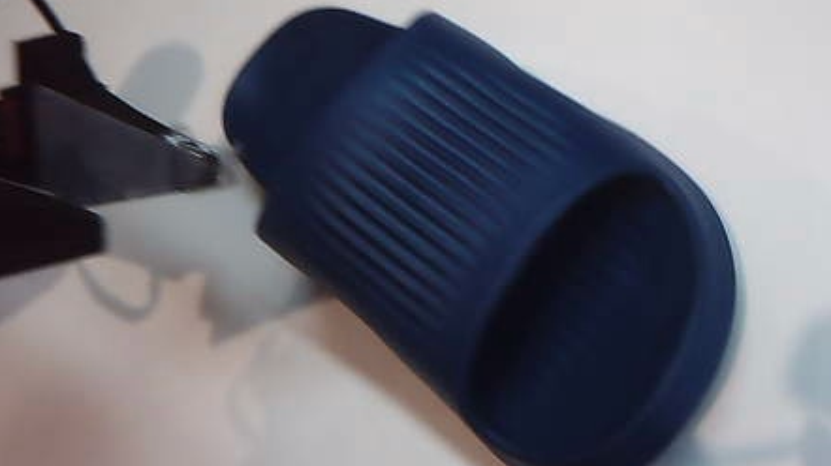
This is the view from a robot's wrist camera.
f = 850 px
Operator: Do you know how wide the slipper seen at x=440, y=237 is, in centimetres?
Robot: Approx. 9.8 cm
